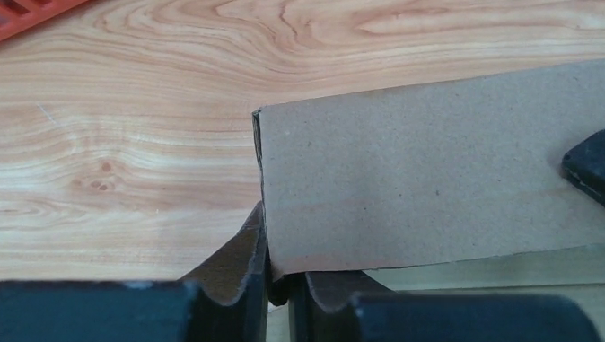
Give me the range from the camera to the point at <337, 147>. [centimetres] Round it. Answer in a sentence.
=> From where the picture was taken, the point at <337, 147> is about 10 cm away.
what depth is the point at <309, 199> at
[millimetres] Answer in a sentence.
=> The camera sees the point at <309, 199> at a depth of 95 mm.
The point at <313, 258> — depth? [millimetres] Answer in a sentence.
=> The camera is separated from the point at <313, 258> by 89 mm.
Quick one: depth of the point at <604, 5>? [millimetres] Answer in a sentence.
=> In this image, the depth of the point at <604, 5> is roughly 198 mm.
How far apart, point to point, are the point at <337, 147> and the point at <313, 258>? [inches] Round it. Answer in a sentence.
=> As the crow flies, the point at <337, 147> to the point at <313, 258> is 1 in.
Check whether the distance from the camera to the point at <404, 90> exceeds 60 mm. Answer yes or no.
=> yes
